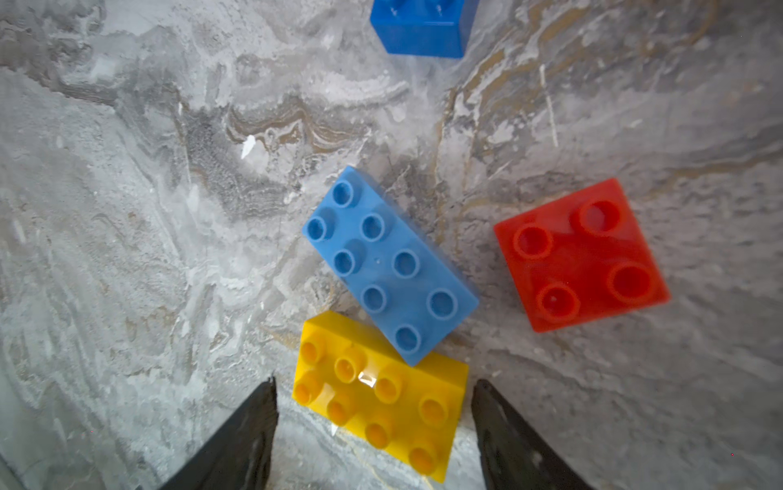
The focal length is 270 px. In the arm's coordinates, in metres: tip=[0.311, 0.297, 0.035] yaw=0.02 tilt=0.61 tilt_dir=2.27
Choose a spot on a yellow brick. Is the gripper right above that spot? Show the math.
Yellow brick: pixel (403, 415)
Spot straight below the gripper: (377, 398)
Gap right in the image ≈ 0.009 m
Gap up in the image ≈ -0.005 m
Image right, in the arm's axes = (cos(yaw), sin(yaw)) = (cos(0.02), sin(0.02)) = (1.000, 0.020)
Image up, in the arm's axes = (-sin(yaw), cos(yaw)) = (-0.020, 1.000)
Move = gap right * image right + gap up * image up = 0.009 * (1.000, 0.020) + (-0.005) * (-0.020, 1.000) = (0.009, -0.005) m
Target = tip + move = (0.311, 0.297) + (0.009, -0.005) = (0.320, 0.292) m
Length of the move = sqrt(0.009^2 + (-0.005)^2) = 0.010 m
Lined up (within 0.02 m)? 0.010 < 0.02, so yes
